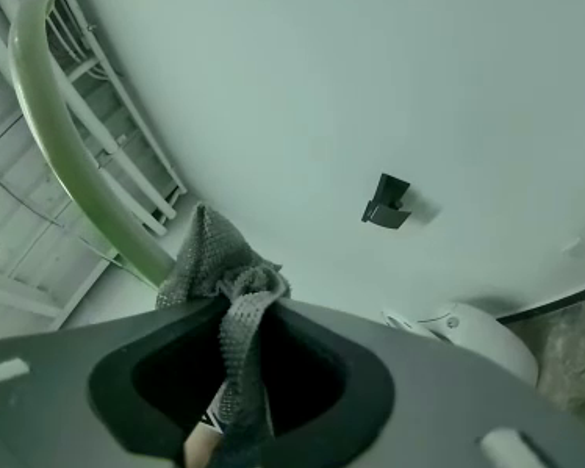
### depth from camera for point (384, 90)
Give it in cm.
51.2

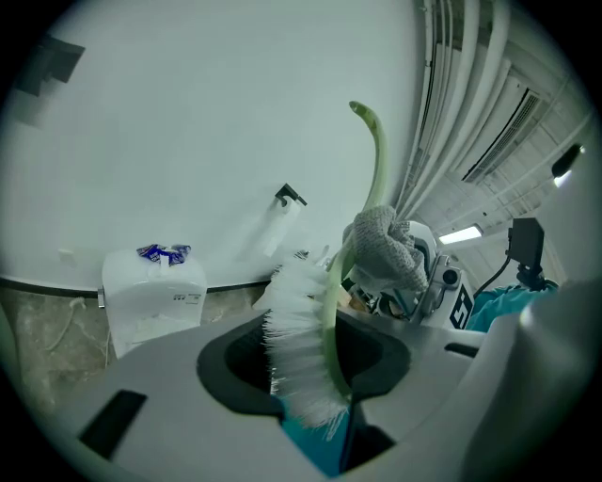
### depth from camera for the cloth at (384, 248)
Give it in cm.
7.1

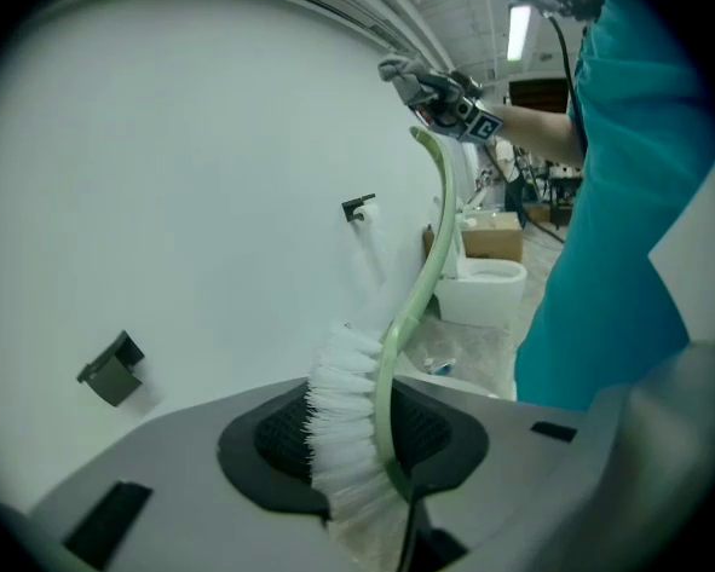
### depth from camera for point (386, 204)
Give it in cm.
114.5

